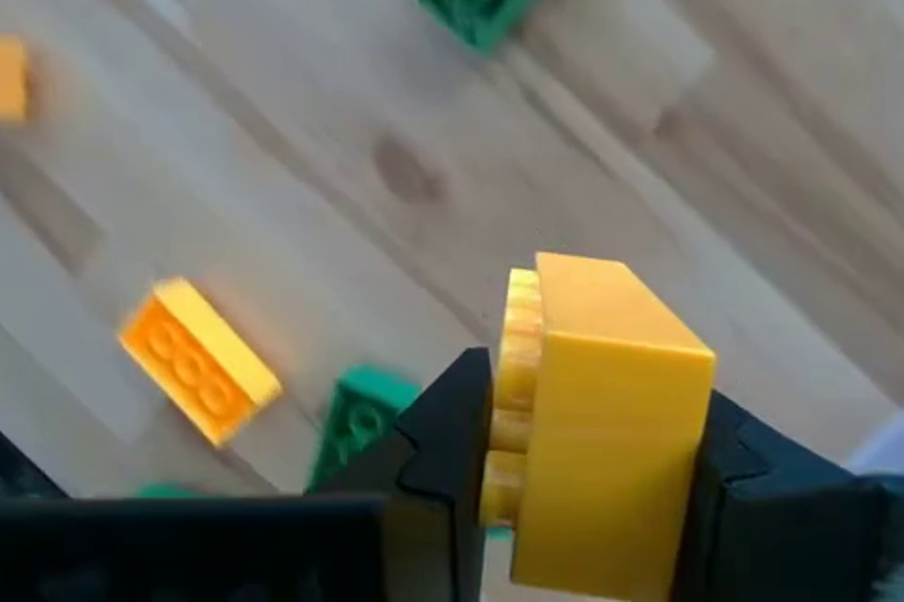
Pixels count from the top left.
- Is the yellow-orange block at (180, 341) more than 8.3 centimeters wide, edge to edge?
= No.
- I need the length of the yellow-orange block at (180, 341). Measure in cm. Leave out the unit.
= 6
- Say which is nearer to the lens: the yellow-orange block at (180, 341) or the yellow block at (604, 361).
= yellow block
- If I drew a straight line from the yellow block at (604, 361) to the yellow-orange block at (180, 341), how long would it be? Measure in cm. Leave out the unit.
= 23
